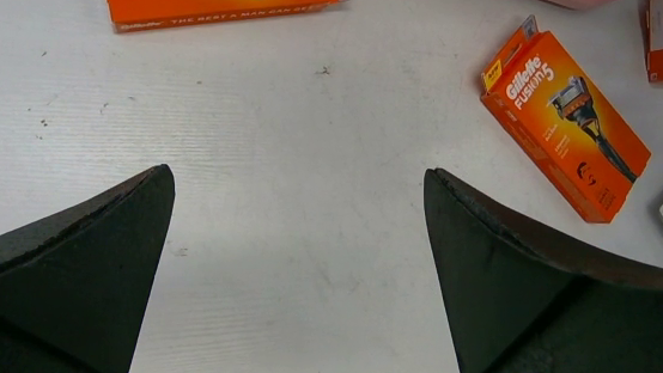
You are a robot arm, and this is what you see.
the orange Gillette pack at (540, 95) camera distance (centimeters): 45
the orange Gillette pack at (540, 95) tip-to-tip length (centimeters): 19
